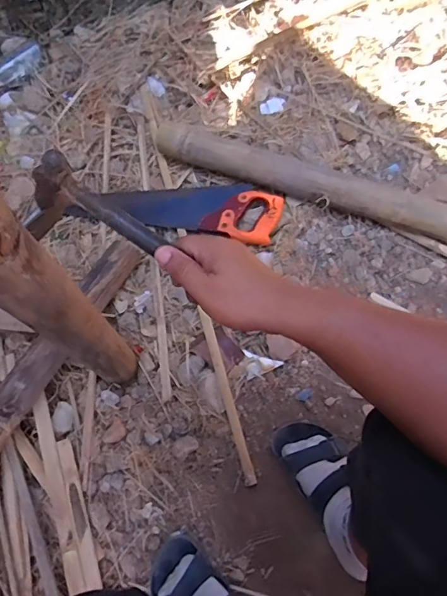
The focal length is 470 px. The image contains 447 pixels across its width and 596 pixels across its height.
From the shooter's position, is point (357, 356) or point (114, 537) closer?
point (357, 356)

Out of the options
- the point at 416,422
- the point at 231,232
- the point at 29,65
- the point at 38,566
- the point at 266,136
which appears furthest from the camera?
the point at 29,65

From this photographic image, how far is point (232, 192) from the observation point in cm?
97.5

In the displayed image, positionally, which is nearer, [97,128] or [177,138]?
[177,138]

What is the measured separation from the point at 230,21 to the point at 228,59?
0.503ft

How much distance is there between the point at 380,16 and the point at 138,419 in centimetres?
115.4

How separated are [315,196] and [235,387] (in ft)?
1.360

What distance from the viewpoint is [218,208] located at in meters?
0.954

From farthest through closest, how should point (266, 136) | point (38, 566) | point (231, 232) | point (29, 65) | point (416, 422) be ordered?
point (29, 65)
point (266, 136)
point (231, 232)
point (38, 566)
point (416, 422)

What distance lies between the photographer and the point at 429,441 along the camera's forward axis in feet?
1.202

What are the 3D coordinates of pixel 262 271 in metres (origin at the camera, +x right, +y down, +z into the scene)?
(0.035, -0.024, 0.416)

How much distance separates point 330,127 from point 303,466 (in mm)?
738

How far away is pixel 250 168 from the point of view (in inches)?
37.50

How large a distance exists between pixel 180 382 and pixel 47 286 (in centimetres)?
44.1

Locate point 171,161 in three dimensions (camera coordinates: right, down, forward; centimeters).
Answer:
(-11.5, -30.2, 103.8)

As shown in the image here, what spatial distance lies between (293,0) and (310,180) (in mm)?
637

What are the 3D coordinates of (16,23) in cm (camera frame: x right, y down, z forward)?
(-53.5, -71.1, 121.5)

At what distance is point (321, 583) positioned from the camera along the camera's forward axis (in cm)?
74.7

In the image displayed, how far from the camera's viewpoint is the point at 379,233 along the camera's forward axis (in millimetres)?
985

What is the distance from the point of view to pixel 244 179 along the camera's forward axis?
0.994 m

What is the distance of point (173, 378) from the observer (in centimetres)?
86.4

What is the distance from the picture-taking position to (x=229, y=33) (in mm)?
1186

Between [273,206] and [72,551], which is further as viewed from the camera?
[273,206]
